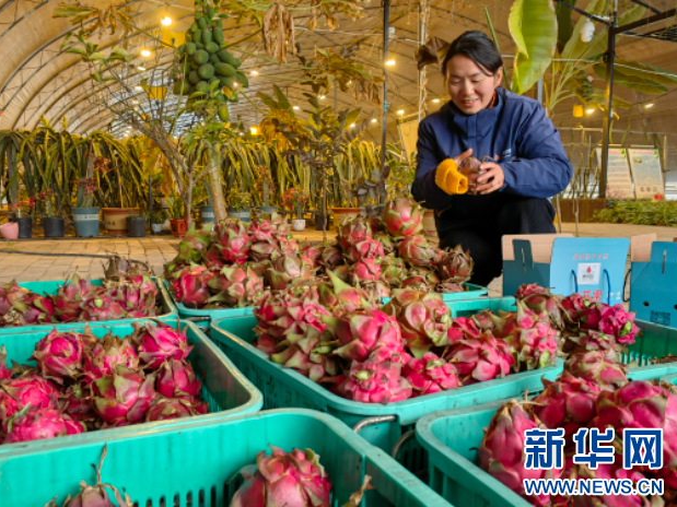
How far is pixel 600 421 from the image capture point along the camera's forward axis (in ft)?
1.91

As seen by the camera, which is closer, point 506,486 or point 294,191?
point 506,486

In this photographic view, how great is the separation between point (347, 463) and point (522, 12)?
11.6ft

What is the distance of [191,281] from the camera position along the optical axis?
126 cm

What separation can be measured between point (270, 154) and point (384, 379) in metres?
6.90

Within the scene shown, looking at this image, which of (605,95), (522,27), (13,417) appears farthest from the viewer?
(605,95)

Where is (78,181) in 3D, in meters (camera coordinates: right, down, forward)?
(-3.00, -0.83, 5.88)

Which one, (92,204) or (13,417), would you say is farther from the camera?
(92,204)

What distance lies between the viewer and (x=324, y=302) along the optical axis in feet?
3.04

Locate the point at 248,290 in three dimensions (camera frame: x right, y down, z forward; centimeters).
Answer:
(-21, 9, 121)

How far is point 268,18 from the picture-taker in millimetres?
2726

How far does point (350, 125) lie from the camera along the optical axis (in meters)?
3.34

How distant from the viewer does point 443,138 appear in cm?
211

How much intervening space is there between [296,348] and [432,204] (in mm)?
1390

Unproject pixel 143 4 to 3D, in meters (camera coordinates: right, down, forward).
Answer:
(-3.94, -5.03, 10.31)

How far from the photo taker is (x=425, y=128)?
2176 mm

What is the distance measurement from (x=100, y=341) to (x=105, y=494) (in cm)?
38

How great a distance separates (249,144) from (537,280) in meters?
6.16

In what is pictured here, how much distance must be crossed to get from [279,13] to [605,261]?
82.0 inches

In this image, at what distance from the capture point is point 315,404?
0.71 meters

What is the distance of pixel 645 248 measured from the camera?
170 cm

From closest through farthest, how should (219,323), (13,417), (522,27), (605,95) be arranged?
(13,417) → (219,323) → (522,27) → (605,95)
